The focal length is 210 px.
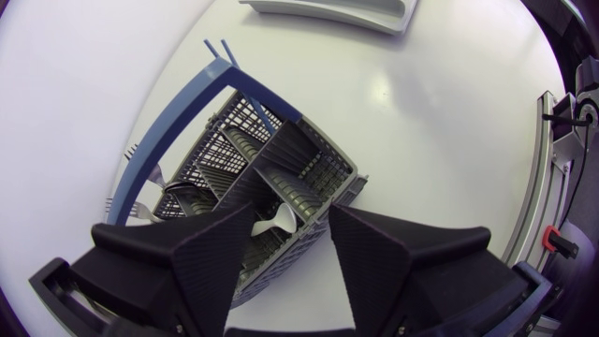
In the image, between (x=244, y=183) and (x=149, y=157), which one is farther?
(x=244, y=183)

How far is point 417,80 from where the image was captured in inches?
10.05

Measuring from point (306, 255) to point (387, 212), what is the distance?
0.119m

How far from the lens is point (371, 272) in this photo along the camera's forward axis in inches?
2.38

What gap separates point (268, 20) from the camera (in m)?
0.404

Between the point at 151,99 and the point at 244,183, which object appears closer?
the point at 244,183

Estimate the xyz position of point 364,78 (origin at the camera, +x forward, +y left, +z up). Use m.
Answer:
(0.288, -0.109, 0.111)

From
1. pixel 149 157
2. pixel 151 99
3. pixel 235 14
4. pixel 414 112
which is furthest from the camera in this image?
pixel 151 99

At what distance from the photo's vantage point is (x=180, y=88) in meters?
0.464

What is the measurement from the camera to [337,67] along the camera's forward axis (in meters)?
0.310

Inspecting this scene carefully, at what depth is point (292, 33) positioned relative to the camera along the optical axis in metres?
0.364

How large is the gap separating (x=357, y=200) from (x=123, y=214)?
0.812 feet

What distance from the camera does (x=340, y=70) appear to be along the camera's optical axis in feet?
1.006

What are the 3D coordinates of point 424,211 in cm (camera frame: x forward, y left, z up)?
(21.8, -16.5, -7.2)

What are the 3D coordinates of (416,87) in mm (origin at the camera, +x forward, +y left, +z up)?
(254, -180, 93)

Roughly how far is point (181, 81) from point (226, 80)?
0.464 metres

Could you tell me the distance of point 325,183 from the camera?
266 millimetres

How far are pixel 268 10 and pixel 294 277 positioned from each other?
0.513 meters

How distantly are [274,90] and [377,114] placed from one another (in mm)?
172

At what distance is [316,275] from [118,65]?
27.22 inches

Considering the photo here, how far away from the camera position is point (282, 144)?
20.7 cm

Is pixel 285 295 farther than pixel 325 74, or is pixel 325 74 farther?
pixel 325 74

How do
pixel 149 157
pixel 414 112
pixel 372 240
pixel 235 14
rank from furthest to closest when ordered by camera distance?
pixel 235 14
pixel 414 112
pixel 149 157
pixel 372 240
